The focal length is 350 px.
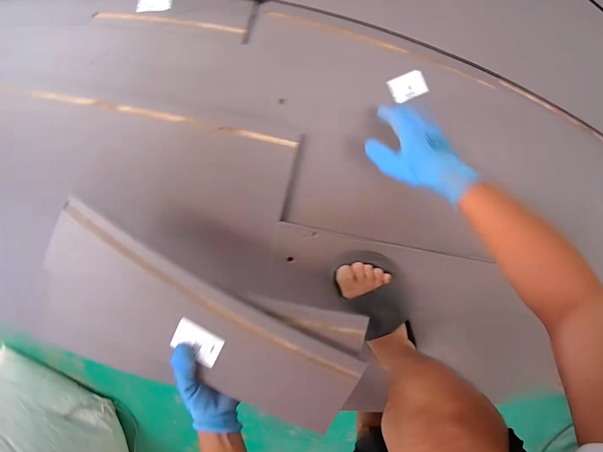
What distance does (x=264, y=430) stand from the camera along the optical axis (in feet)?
4.14

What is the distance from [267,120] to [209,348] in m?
0.35

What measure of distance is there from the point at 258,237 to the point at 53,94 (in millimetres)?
478

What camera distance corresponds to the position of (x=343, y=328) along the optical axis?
0.42 meters

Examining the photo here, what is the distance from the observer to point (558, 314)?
0.27 metres

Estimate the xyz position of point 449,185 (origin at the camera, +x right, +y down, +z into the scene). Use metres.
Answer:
(0.180, -0.048, 0.394)

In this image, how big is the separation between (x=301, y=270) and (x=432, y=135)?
0.31m

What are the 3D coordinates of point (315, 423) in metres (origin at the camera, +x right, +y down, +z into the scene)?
(0.012, 0.266, 0.409)

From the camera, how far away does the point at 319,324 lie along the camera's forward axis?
424mm

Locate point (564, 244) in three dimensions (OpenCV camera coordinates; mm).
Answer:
(284, 25, 296)

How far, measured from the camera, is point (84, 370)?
3.875 ft

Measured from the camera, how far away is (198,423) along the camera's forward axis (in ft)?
1.30

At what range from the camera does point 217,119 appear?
529mm

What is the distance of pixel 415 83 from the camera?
0.53m

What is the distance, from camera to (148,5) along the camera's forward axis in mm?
484

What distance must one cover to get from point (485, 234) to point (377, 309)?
245 mm
